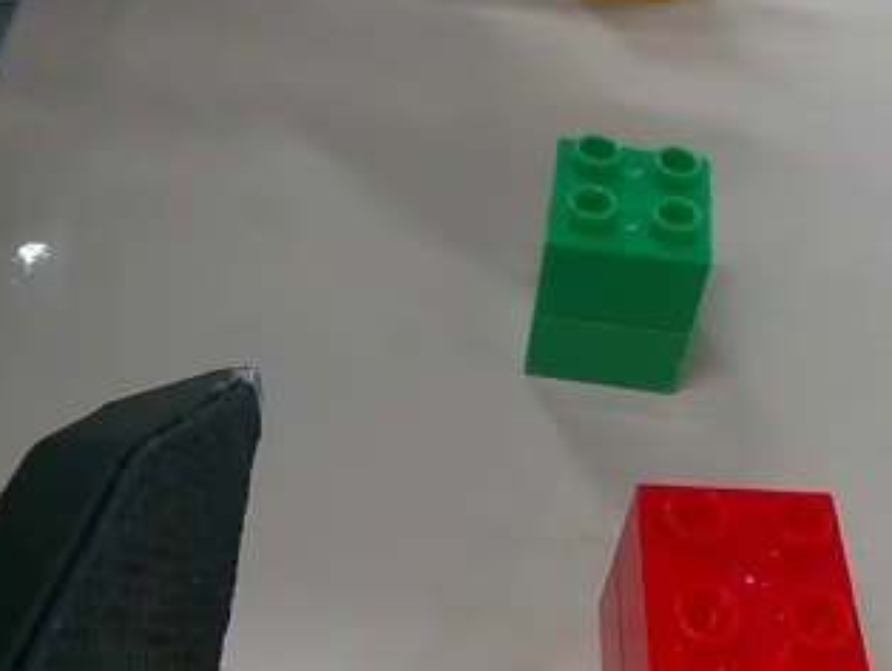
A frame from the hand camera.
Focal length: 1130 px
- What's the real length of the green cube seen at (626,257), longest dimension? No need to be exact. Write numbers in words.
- five centimetres
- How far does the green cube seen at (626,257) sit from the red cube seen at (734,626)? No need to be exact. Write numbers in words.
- seven centimetres
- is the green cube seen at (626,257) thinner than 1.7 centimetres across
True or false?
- false
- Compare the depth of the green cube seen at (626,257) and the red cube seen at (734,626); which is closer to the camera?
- the red cube
